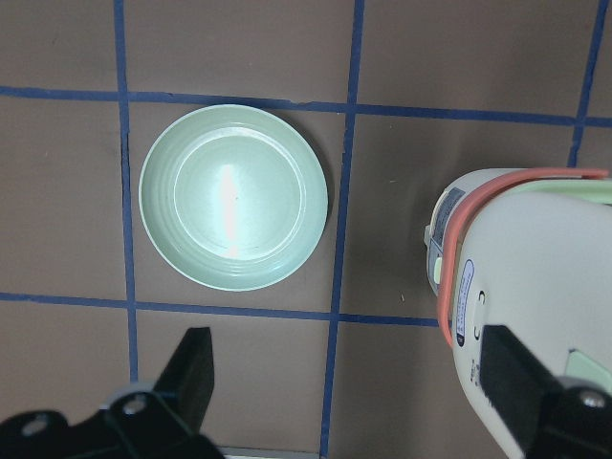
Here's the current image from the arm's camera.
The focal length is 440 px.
Q: Checking: how far is point column 591, row 296 from my camera right now in inches?
A: 8.8 inches
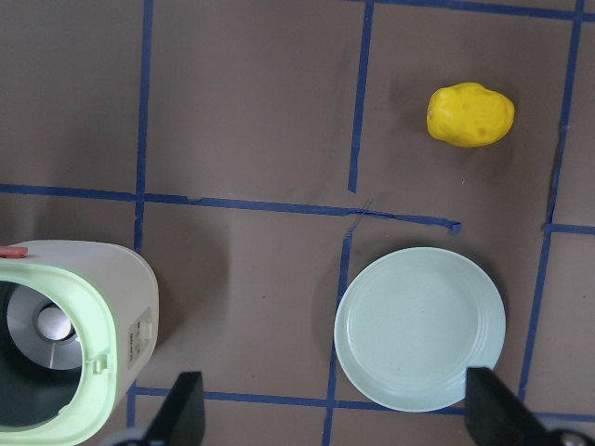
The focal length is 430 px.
Q: Checking: how far is point column 14, row 65 from my camera right now in inches?
A: 19.0 inches
